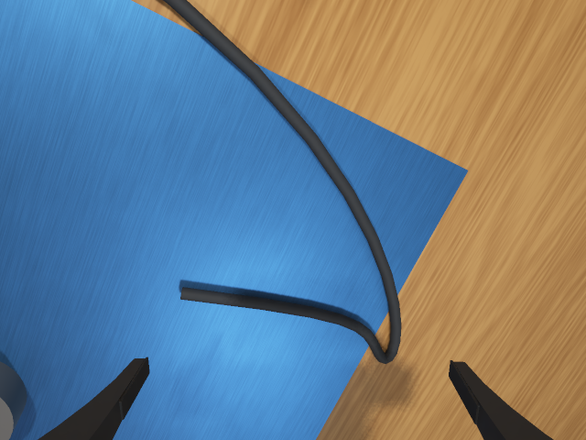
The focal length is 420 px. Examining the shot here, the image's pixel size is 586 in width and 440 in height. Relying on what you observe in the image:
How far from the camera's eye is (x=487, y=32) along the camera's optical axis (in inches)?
8.60

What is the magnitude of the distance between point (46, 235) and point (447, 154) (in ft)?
0.708

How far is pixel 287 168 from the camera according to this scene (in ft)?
0.718

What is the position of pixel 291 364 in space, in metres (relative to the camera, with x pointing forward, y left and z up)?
(0.264, 0.001, -0.091)

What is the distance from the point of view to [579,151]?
25.8cm

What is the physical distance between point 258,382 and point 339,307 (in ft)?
0.230

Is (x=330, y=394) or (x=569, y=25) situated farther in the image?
(x=330, y=394)

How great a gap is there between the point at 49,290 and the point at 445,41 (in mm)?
240

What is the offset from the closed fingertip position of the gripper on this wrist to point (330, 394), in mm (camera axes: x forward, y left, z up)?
(166, -23, -77)

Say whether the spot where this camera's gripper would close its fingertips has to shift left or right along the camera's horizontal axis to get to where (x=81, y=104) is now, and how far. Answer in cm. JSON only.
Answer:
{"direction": "left", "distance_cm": 9.6}

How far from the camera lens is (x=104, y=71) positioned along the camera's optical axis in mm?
185

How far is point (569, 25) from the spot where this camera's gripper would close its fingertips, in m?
0.238

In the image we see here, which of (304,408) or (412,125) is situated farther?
(304,408)

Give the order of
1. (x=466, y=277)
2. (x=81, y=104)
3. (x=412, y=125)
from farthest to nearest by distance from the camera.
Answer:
(x=466, y=277)
(x=412, y=125)
(x=81, y=104)

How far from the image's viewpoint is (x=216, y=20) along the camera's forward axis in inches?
7.40

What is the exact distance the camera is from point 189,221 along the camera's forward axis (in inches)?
8.53

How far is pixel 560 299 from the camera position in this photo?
11.76 inches

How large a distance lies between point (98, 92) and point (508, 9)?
20.8 centimetres

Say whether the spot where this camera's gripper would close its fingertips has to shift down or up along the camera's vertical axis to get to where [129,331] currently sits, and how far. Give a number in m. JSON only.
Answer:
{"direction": "down", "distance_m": 0.021}

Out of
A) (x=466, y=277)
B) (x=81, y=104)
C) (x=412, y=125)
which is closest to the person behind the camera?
(x=81, y=104)

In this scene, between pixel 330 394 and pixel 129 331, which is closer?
pixel 129 331

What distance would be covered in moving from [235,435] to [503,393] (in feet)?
0.671

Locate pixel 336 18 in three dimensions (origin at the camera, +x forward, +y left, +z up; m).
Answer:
(0.199, -0.021, 0.096)

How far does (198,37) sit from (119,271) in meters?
0.123

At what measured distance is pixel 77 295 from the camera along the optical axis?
0.712ft

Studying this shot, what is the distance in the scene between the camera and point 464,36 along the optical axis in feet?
0.710

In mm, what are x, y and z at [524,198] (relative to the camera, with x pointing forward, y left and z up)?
(261, -145, 13)
